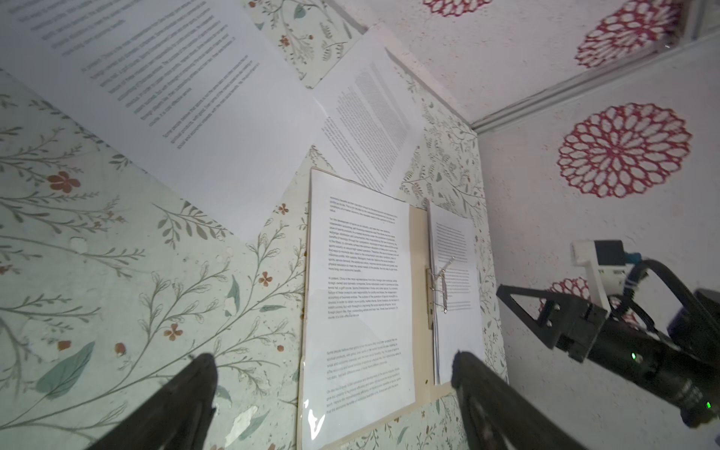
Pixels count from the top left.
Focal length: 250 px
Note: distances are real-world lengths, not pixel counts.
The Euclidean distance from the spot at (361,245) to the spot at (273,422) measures 21.5 centimeters.
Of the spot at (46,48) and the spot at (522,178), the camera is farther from the spot at (522,178).
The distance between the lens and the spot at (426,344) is 43.3 centimeters.
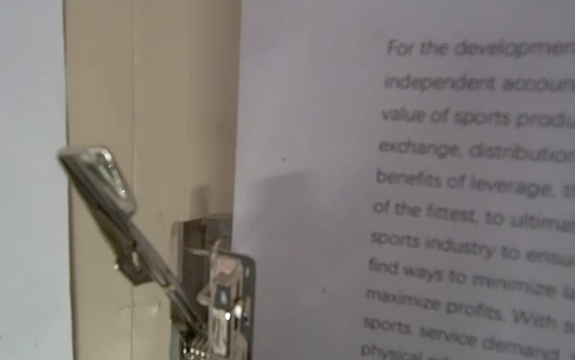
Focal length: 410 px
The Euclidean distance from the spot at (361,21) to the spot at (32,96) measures 10.0 centimeters.
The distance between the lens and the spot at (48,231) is 12.3 centimeters.
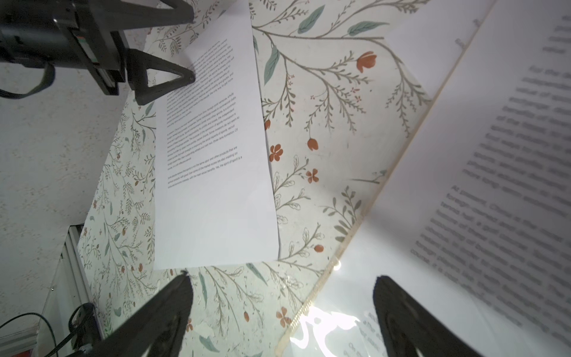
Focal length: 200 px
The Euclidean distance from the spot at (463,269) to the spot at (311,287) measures 9.8 centimeters.
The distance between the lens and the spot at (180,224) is 26.0 centimeters.
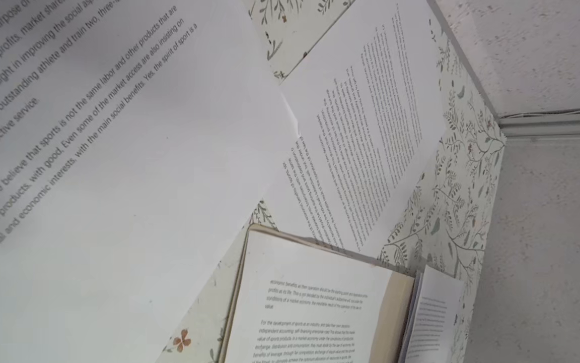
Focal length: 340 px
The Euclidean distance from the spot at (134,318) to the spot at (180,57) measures 12.9 centimeters.
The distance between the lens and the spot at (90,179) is 13.5 centimeters.
